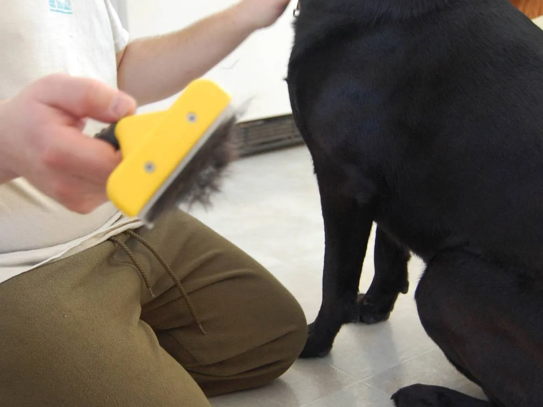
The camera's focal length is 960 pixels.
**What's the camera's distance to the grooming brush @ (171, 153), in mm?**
630 millimetres

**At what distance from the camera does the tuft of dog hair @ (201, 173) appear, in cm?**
66.9 centimetres

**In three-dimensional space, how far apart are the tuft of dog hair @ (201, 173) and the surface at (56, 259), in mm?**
280 millimetres

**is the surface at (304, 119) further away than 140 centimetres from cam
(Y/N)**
N

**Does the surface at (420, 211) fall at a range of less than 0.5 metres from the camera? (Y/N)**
N

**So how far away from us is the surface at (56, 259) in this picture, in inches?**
35.1 inches

